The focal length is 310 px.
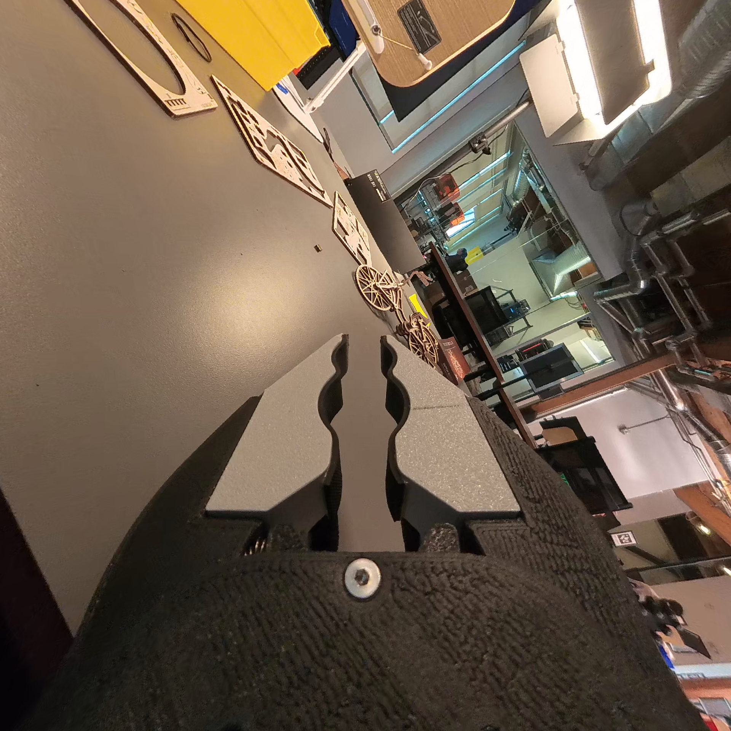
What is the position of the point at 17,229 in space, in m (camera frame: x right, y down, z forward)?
(-0.111, -0.043, 0.098)

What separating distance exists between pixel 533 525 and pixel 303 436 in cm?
5.6

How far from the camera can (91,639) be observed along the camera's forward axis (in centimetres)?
4.7

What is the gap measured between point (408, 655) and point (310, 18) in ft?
1.814

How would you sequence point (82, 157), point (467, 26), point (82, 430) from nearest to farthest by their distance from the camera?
point (82, 430)
point (82, 157)
point (467, 26)

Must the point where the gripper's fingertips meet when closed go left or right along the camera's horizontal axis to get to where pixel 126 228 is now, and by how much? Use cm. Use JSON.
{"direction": "left", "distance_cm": 10.3}

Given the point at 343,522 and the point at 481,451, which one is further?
the point at 343,522

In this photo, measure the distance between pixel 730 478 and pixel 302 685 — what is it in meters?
6.959

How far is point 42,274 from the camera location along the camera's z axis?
0.098 meters

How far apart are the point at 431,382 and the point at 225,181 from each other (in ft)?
0.735

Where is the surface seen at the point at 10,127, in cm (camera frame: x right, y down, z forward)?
(-12.8, -8.6, 11.1)

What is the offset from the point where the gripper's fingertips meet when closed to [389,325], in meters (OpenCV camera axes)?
(0.033, -0.041, 0.264)

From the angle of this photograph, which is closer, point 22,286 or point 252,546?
point 252,546

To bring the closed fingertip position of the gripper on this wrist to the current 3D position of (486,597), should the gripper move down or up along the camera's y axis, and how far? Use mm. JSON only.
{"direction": "down", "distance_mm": 50}

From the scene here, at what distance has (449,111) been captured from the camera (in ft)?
14.665

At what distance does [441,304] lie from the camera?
3375mm

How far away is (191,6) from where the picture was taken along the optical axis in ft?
1.009

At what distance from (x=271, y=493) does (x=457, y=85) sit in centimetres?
574.1

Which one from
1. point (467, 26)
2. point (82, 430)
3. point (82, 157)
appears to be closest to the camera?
point (82, 430)

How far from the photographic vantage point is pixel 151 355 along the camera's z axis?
0.117 meters

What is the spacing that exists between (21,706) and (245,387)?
106 millimetres

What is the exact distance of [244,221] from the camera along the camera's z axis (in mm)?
220

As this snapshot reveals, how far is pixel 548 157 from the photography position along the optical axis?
431.9cm

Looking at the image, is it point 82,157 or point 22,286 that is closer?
point 22,286

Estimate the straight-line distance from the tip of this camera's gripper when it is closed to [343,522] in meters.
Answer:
0.099

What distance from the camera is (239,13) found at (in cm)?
32.9

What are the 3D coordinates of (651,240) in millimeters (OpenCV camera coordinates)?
(3331, -1459, 3566)
